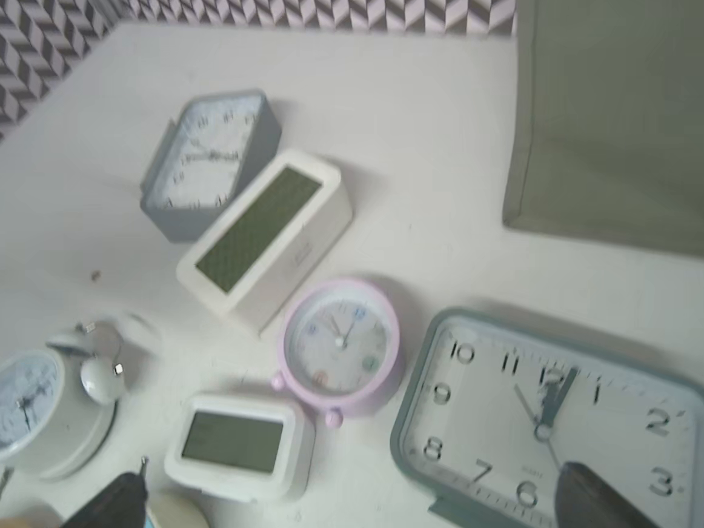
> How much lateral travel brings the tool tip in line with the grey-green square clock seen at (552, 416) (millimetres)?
Right 126 mm.
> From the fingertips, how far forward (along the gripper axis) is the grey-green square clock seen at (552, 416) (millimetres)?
Approximately 105 mm.
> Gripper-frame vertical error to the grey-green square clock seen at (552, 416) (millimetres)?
Down 87 mm.
